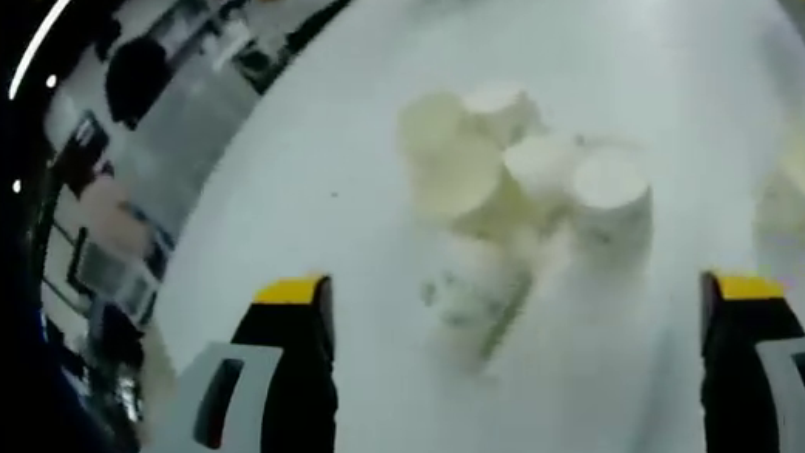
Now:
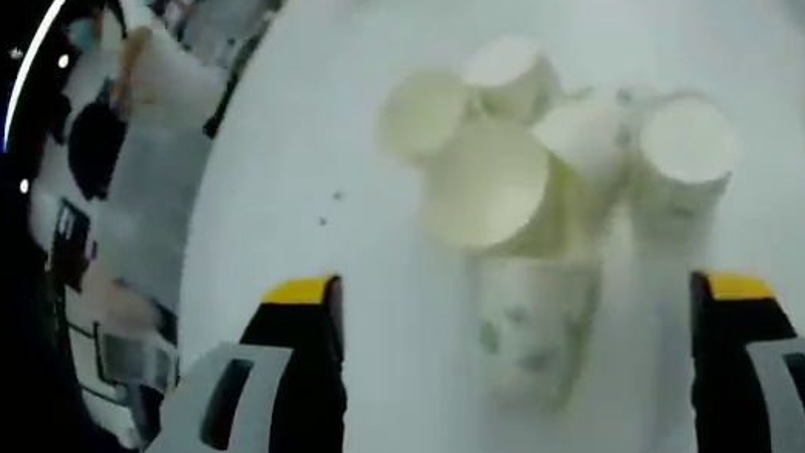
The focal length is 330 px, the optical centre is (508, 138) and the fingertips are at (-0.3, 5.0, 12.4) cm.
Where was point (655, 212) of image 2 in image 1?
[584, 234]
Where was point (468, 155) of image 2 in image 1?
[450, 160]
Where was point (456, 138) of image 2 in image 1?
[447, 146]
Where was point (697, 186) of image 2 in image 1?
[603, 213]
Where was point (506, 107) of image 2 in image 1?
[488, 130]
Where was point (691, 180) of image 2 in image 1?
[598, 207]
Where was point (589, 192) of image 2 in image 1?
[532, 209]
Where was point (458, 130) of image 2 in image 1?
[451, 140]
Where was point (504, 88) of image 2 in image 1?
[489, 116]
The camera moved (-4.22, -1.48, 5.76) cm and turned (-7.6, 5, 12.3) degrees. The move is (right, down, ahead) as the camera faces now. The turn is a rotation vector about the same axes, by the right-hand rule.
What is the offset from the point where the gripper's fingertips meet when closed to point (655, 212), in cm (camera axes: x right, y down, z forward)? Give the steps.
Same point in image 1: (584, 234)
Lens distortion: too large to triangulate
Depth by eye: about 18.7 cm
Right of the camera: about 9.2 cm
Down from the camera: about 4.6 cm
Offset = (right, down, depth) - fingertips = (9.2, 4.6, 18.7) - (-0.3, 5.0, 12.4) = (9.5, -0.4, 6.3) cm
Between the fingers? no
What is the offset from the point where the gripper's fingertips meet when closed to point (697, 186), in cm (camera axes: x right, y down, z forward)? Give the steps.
Same point in image 1: (603, 213)
Lens distortion: too large to triangulate
Depth by eye: about 13.3 cm
Right of the camera: about 8.7 cm
Down from the camera: about 2.2 cm
Offset = (right, down, depth) - fingertips = (8.7, 2.2, 13.3) - (-0.3, 5.0, 12.4) = (9.0, -2.8, 0.9) cm
Between the fingers? no
